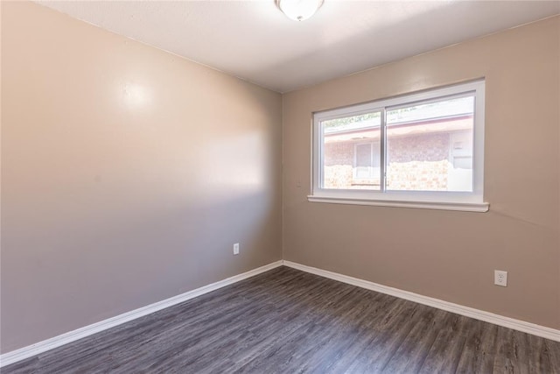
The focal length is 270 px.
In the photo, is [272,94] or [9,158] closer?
[9,158]

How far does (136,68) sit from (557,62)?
3.22 metres

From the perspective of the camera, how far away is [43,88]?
1.83 m

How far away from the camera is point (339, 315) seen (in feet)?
7.75

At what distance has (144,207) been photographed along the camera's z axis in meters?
2.35

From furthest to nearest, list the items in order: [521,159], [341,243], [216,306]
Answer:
1. [341,243]
2. [216,306]
3. [521,159]

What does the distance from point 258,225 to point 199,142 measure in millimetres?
1271

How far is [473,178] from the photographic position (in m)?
2.34

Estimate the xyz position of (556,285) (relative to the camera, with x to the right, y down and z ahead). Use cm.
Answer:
(201, 72, 198)

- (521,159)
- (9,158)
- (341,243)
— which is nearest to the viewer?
(9,158)

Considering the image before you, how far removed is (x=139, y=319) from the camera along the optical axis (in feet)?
7.48

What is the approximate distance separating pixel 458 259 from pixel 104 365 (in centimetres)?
281

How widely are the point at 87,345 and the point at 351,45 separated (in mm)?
3129

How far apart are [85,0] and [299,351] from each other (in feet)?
9.01

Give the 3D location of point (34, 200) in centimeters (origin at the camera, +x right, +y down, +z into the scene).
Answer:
(-164, 9, 181)

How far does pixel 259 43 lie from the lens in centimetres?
233

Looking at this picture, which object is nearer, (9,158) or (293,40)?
(9,158)

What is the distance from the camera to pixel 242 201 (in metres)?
3.20

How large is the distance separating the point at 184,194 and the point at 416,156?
2.31 meters

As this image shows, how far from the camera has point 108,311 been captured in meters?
2.16

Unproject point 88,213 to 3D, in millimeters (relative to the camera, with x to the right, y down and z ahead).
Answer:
(-1440, 198, 2043)

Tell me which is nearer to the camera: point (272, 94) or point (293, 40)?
point (293, 40)

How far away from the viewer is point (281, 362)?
177 centimetres
